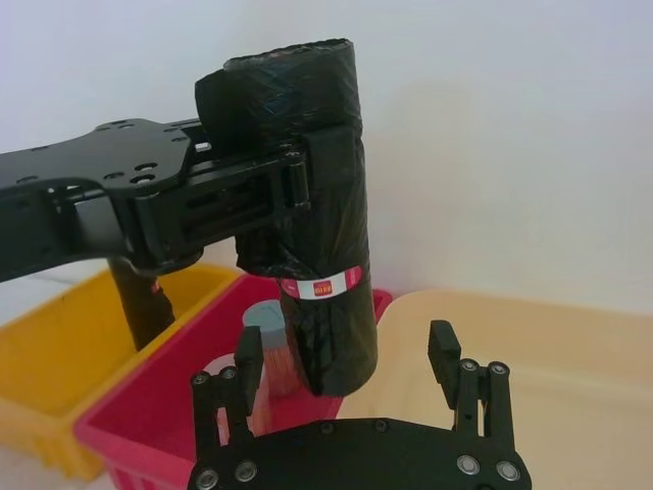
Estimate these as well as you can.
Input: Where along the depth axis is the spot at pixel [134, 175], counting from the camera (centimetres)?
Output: 11.2 centimetres.
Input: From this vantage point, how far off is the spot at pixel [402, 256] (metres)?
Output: 0.437 metres.
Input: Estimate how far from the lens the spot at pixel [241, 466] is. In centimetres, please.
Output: 10.2 centimetres.
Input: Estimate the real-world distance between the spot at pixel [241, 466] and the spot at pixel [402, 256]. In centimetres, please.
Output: 35.3 centimetres.
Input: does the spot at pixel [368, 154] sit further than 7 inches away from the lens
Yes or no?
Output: Yes.
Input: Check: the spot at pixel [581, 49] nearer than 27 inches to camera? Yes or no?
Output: Yes.
